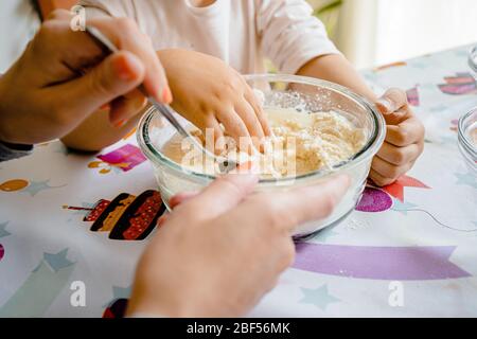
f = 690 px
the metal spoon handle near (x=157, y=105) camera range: 552 mm
